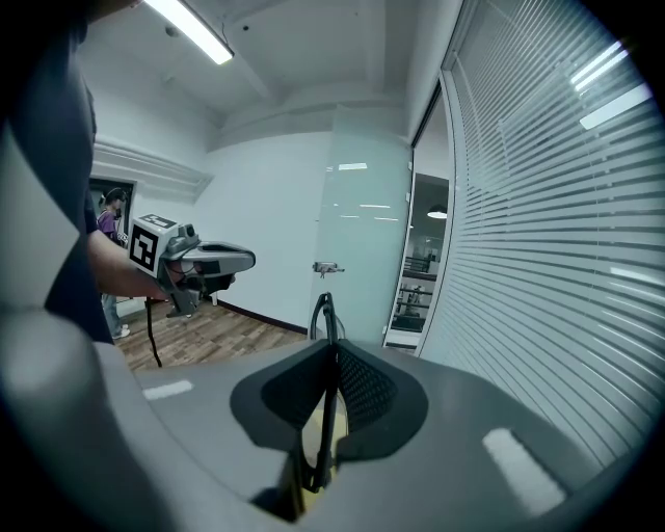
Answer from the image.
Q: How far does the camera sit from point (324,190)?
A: It's 104.4 centimeters away.
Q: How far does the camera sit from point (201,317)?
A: It's 167.3 centimeters away.
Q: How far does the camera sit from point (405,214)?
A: It's 144.6 centimeters away.
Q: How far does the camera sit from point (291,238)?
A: It's 176.6 centimeters away.
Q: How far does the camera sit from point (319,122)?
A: It's 154.9 centimeters away.
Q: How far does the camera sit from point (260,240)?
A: It's 184.5 centimeters away.
